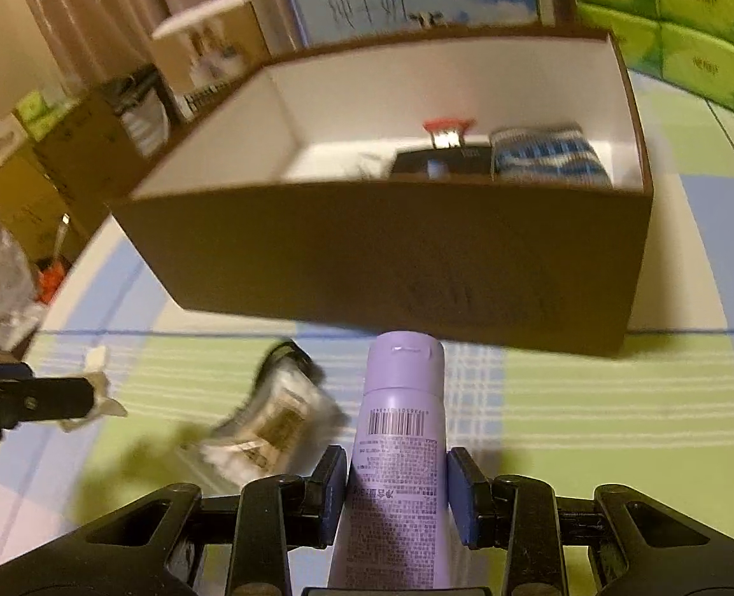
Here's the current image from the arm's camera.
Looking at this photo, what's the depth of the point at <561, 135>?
37 cm
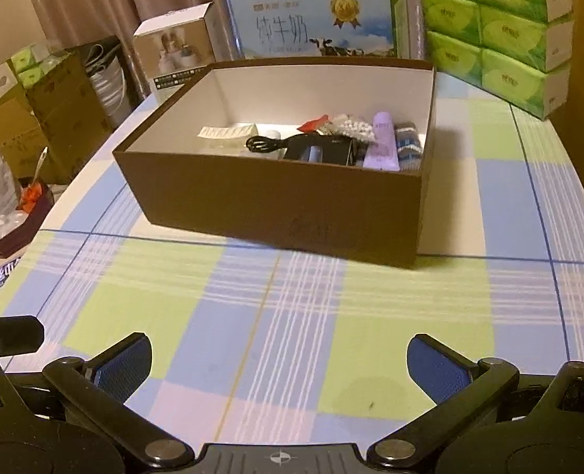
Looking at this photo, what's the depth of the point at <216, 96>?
59 cm
